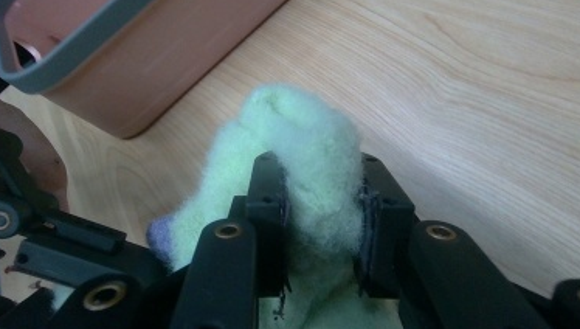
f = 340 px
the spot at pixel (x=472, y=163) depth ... 0.17 m.
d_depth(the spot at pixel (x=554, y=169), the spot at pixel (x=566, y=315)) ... 0.10 m.
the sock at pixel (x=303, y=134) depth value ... 0.09 m.
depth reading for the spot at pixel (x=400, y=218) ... 0.07 m.
